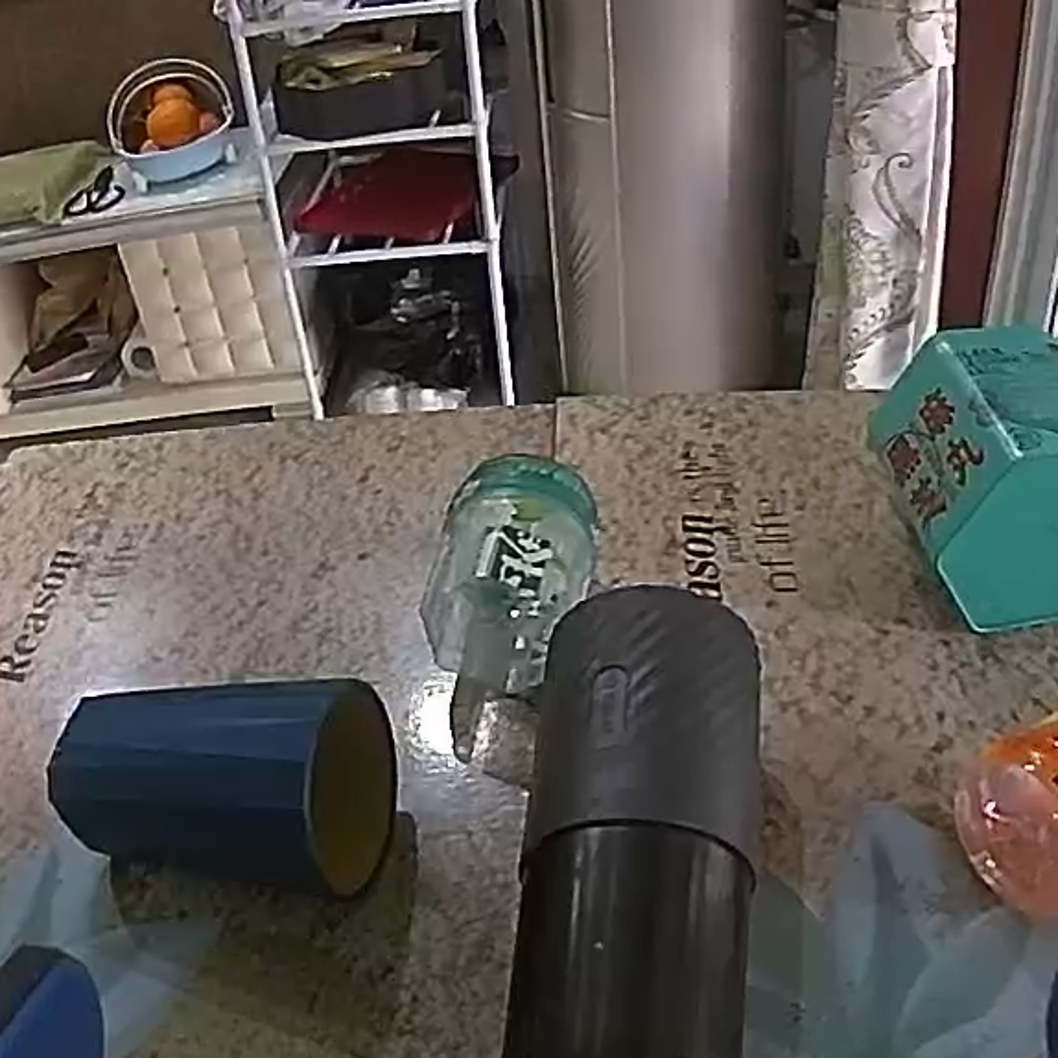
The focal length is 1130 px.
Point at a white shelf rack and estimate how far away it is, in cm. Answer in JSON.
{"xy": [270, 152], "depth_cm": 141.6}
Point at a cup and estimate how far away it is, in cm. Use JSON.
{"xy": [270, 784], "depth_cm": 34.7}
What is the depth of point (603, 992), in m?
0.298
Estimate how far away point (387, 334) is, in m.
1.735
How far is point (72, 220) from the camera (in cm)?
159.0
